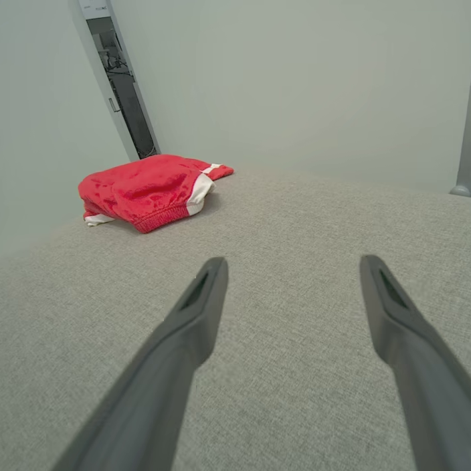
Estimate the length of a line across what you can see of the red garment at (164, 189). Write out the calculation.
True span ≈ 22.0 cm
Endpoints: (85, 213), (232, 169)
Apparent span = sqrt((232 - 85)^2 + (213 - 169)^2) = 153 px
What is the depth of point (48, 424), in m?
0.21
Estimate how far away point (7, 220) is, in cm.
74.9
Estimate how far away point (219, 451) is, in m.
0.18
